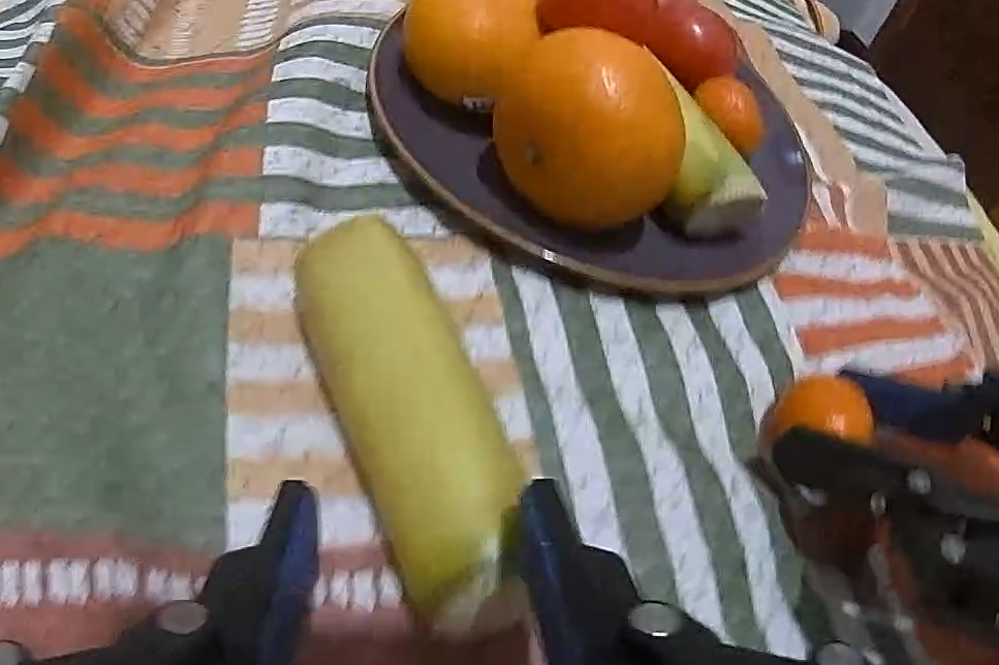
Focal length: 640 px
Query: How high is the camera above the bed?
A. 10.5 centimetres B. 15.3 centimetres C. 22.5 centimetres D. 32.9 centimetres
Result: B
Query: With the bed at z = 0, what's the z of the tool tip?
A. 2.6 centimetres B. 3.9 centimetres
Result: A
